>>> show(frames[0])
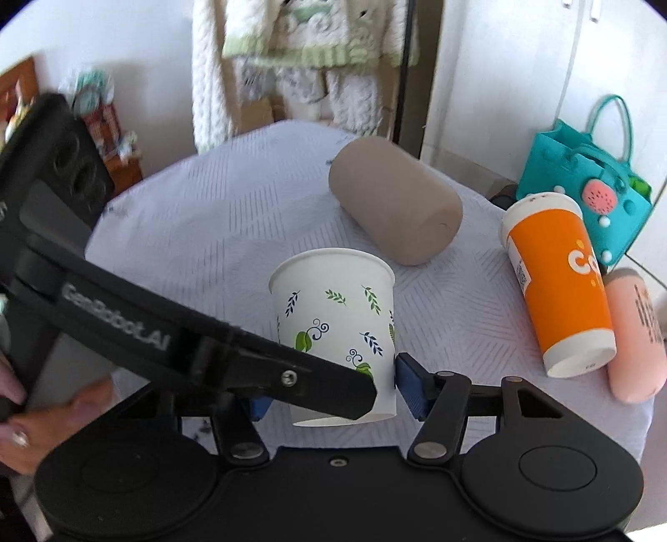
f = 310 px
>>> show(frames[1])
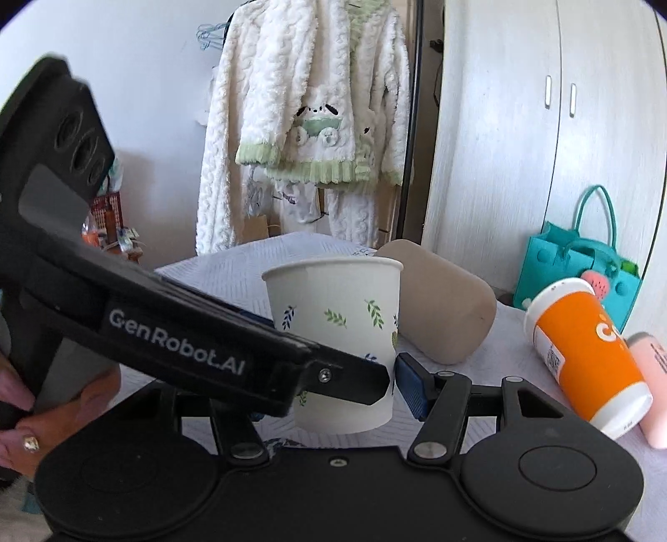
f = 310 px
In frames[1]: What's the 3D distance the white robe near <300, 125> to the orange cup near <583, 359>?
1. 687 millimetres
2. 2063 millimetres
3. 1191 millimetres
1. 687 millimetres
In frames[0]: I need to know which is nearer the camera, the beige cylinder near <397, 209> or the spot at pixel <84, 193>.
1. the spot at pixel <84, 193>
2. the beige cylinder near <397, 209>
1. the spot at pixel <84, 193>
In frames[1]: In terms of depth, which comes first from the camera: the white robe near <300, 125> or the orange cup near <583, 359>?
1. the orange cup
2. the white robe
1. the orange cup
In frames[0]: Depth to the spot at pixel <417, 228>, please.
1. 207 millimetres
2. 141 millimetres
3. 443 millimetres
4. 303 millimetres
1. 207 millimetres
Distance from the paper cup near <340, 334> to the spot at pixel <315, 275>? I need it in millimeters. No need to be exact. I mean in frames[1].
24 millimetres.
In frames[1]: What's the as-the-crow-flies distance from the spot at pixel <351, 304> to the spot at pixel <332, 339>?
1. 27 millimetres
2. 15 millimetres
2. 15 millimetres
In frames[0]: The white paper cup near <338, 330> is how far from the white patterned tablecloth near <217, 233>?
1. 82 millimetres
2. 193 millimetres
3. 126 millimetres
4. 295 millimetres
2. 193 millimetres
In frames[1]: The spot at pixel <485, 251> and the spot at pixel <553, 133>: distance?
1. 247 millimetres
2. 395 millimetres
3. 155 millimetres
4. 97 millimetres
2. 395 millimetres
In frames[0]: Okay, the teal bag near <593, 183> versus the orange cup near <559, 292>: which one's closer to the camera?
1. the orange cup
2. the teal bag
1. the orange cup
